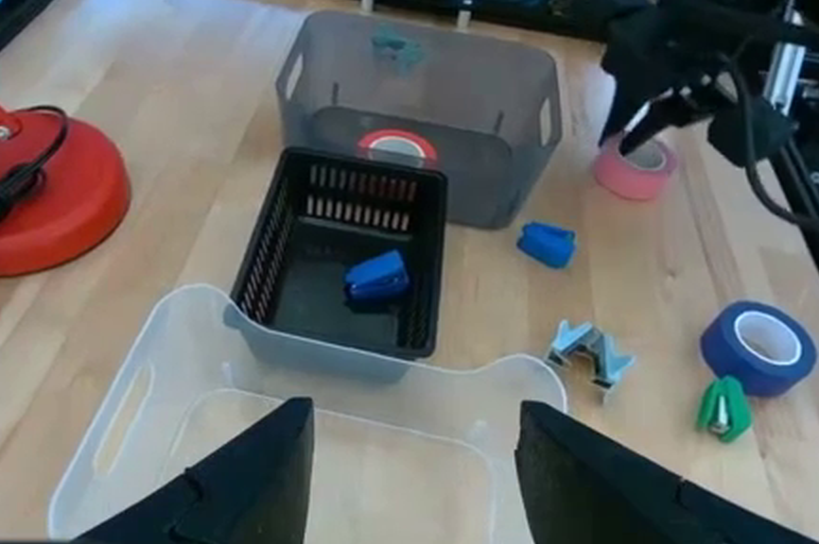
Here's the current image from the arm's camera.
> To grab the black basket at (352, 208), do I steer left or right?
a) right
b) left
b)
> Estimate how far from the lens the black basket at (352, 208) is.
a) 89 centimetres
b) 44 centimetres
c) 180 centimetres
d) 366 centimetres
b)
